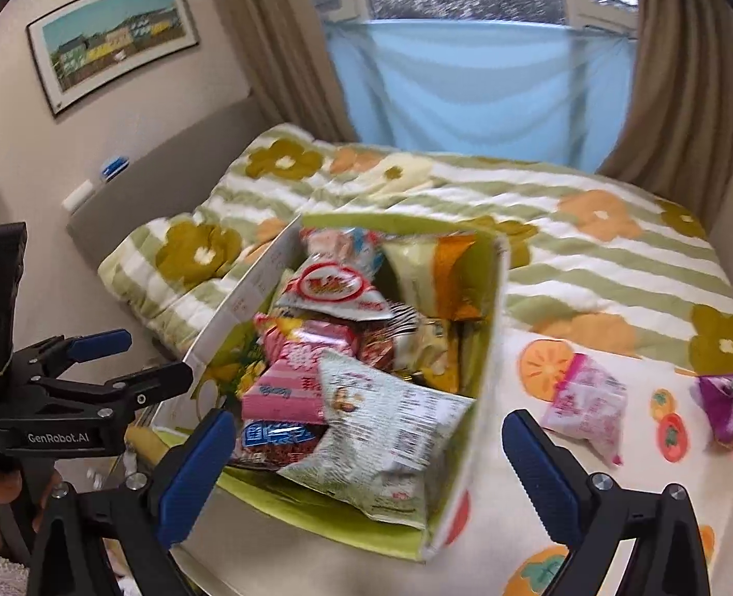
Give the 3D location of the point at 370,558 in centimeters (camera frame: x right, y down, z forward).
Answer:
(0.4, 21.0, 19.4)

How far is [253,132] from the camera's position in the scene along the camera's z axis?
4.043ft

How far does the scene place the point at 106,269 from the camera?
2.237ft

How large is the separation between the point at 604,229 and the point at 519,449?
838 mm

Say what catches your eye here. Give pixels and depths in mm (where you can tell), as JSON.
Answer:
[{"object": "bed", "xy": [599, 259], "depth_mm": 590}, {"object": "box", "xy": [490, 332]}, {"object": "grey-white bag", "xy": [376, 436], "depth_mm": 168}, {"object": "pink packet", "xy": [586, 410], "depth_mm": 221}]

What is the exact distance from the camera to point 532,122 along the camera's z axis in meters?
1.02

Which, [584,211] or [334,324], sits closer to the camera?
[334,324]

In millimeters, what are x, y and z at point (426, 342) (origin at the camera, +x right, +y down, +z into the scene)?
(52, 38, 270)

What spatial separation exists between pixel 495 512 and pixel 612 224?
0.82 meters

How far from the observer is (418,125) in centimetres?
125.2

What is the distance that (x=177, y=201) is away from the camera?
3.269ft

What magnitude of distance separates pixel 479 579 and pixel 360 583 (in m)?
0.10

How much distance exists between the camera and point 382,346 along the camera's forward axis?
0.27m

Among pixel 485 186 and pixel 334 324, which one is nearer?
pixel 334 324

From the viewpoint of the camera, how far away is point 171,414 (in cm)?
21.6

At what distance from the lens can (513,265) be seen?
63.0cm

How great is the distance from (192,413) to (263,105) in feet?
4.75

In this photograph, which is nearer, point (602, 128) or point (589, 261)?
point (589, 261)
